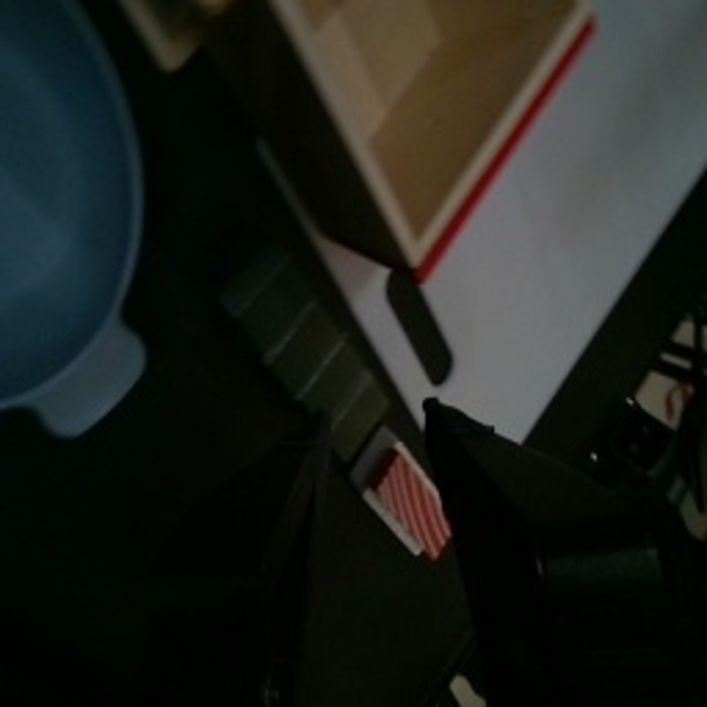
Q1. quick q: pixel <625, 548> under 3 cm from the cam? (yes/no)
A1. no

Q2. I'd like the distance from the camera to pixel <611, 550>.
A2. 7.1 cm

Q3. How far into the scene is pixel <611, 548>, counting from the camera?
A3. 7.1 cm

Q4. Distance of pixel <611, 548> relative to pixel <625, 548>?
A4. 0.2 cm

